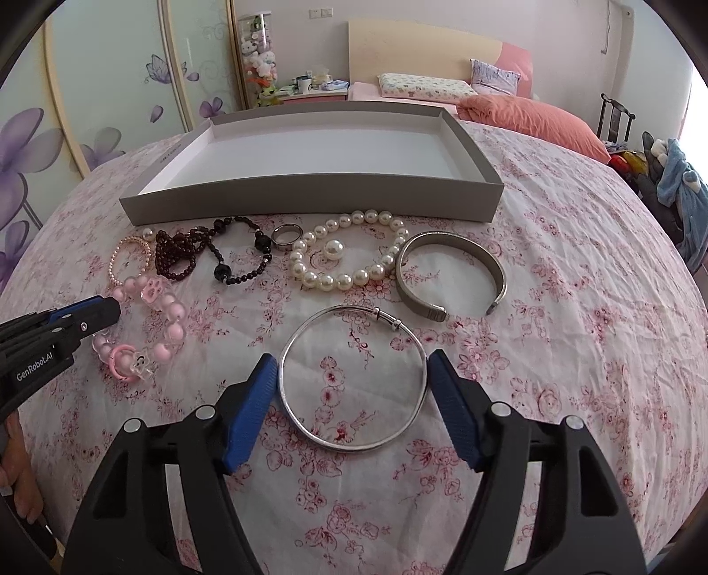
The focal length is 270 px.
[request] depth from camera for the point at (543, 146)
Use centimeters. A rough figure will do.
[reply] 32 cm
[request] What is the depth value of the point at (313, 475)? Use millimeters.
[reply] 91 mm
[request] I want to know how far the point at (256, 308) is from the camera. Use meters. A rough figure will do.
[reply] 0.14 m
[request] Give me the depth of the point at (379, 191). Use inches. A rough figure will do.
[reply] 7 in
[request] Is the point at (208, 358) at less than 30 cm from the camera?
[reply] yes
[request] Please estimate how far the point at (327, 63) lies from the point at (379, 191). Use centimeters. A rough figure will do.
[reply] 213 cm
